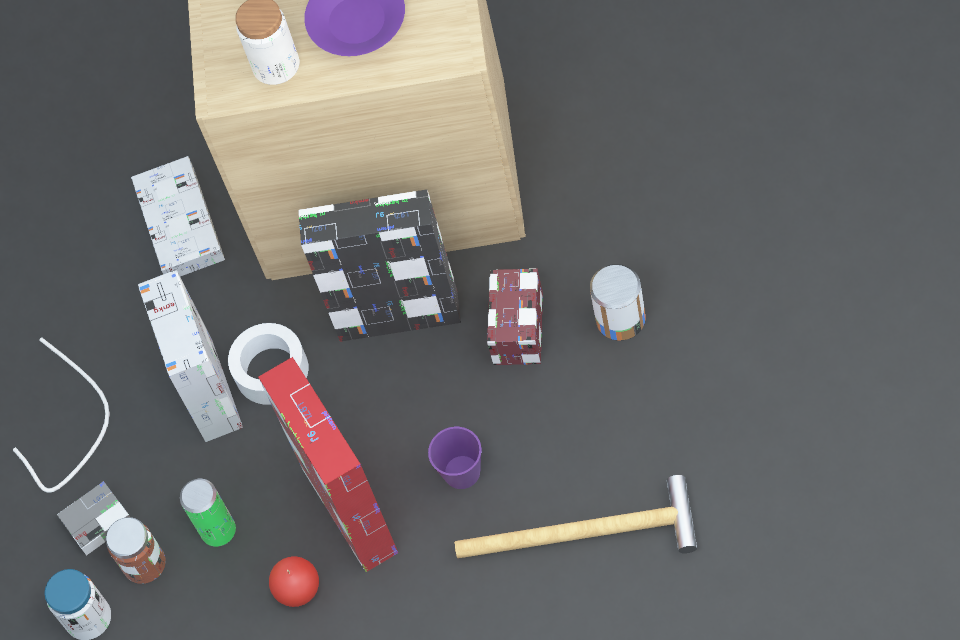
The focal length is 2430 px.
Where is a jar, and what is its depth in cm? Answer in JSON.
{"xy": [135, 550], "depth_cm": 343.5}
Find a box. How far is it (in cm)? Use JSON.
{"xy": [515, 317], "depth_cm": 356.3}
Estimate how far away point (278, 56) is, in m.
3.278
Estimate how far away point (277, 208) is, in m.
3.552
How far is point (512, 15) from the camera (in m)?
3.903
